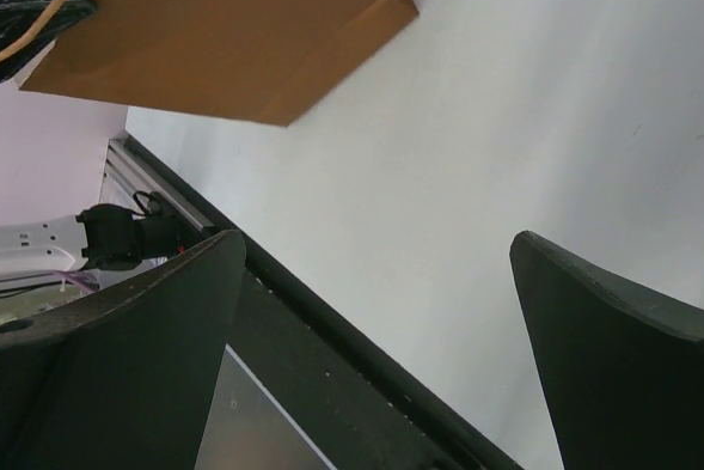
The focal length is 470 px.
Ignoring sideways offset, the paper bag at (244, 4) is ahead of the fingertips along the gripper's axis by 0.24 m.
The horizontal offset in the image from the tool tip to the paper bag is 0.10 m to the left.
